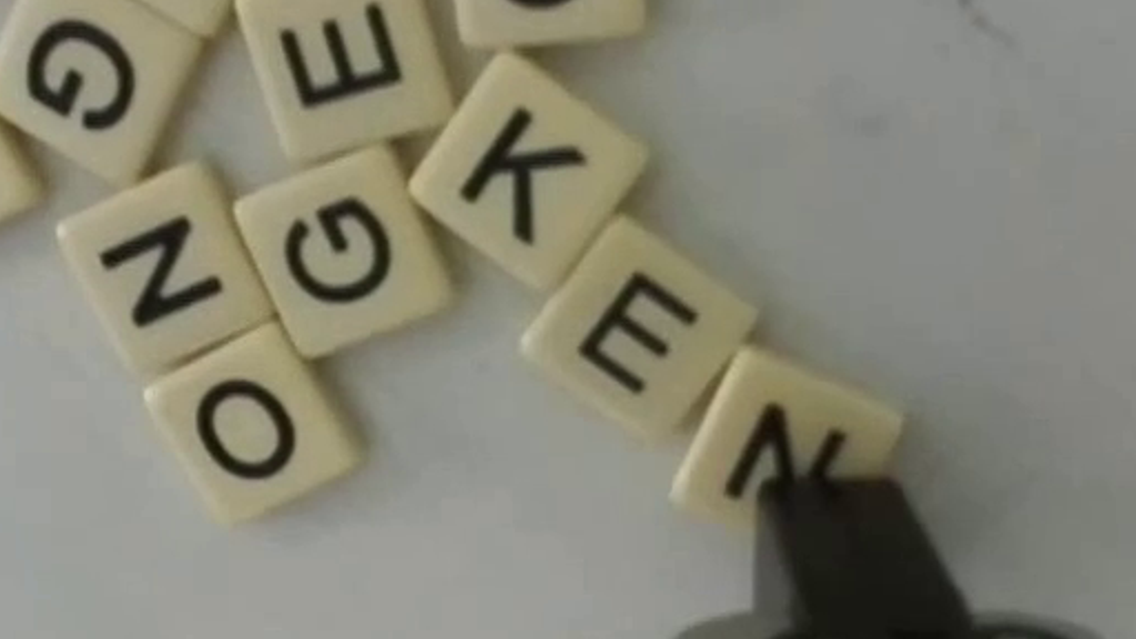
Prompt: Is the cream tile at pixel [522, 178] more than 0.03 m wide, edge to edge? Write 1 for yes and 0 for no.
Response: 0

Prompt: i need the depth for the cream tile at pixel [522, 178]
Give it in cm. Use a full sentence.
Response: The range from the camera to the cream tile at pixel [522, 178] is 17 cm.

